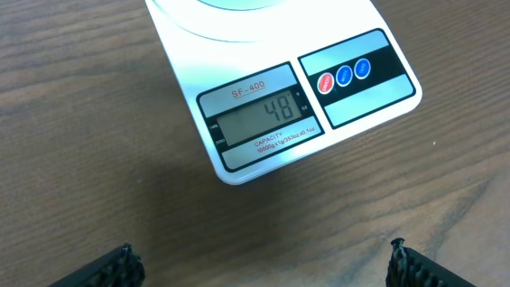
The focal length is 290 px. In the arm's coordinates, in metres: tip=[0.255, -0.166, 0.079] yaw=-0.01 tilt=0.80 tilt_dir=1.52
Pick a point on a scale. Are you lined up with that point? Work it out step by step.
Scale: pixel (294, 74)
Where the gripper would land, going straight down: (257, 265)
Error right in the picture ≈ 0.023 m
Error up in the picture ≈ 0.121 m
Picture right, in the arm's axes = (cos(yaw), sin(yaw)) = (cos(-0.01), sin(-0.01)) = (1.000, -0.010)
Picture up, in the arm's axes = (-sin(yaw), cos(yaw)) = (0.010, 1.000)
Move = error right · picture right + error up · picture up = 0.023 · (1.000, -0.010) + 0.121 · (0.010, 1.000) = (0.024, 0.121) m
Target = tip + move = (0.255, -0.166) + (0.024, 0.121) = (0.279, -0.045) m
Length of the move = √(0.024² + 0.121²) = 0.123 m
Lined up (within 0.02 m)? 0.123 ≥ 0.02, so no
